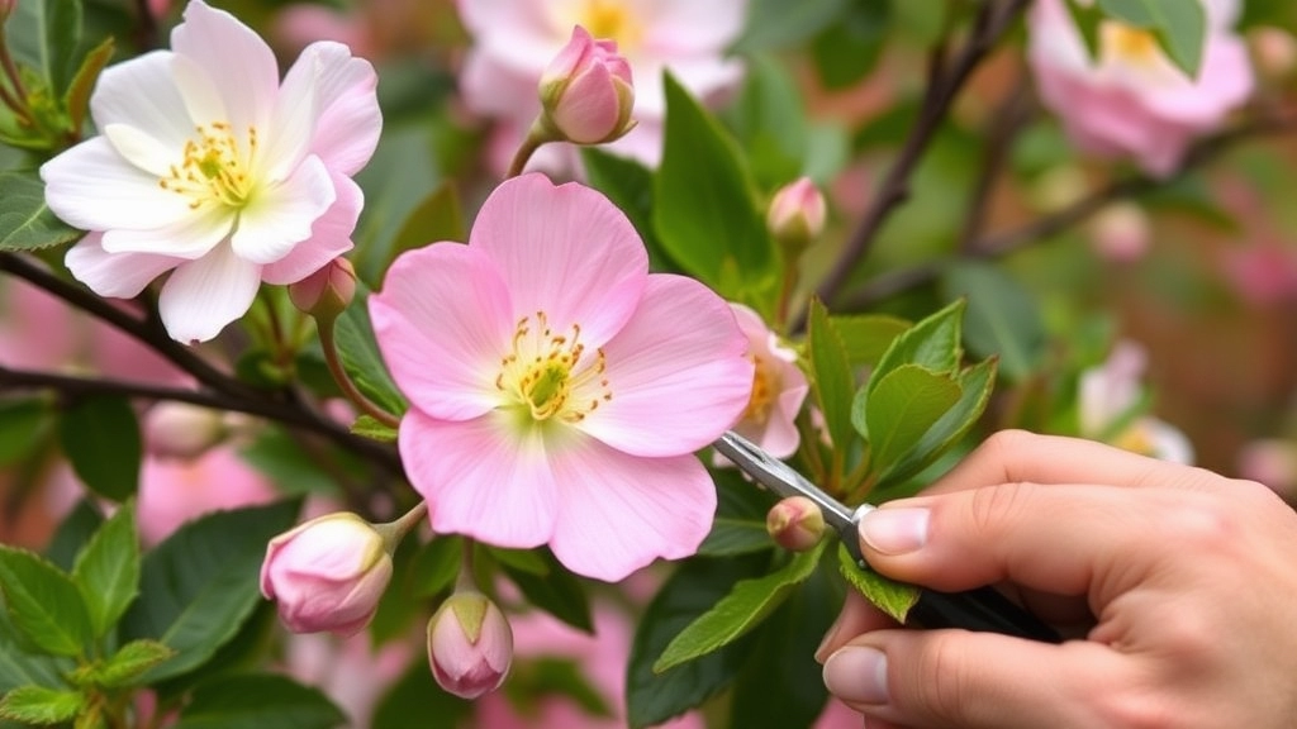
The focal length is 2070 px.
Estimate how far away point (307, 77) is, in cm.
48.3
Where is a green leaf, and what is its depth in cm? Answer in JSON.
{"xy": [709, 201], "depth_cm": 58.5}
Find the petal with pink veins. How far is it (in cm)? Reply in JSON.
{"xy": [443, 328], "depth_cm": 46.3}
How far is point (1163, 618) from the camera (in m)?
0.443
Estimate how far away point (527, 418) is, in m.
0.482
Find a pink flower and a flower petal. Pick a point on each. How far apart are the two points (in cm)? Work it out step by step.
Pink flower: pixel (560, 380), depth ≈ 48.2 cm
Flower petal: pixel (673, 372), depth ≈ 48.1 cm
Offset across the image ≈ 2.6 cm
Depth offset = 48.2 - 48.1 = 0.1 cm
Straight-line distance = sqrt(offset across the image^2 + depth offset^2) = sqrt(2.6^2 + 0.1^2) = 2.6 cm
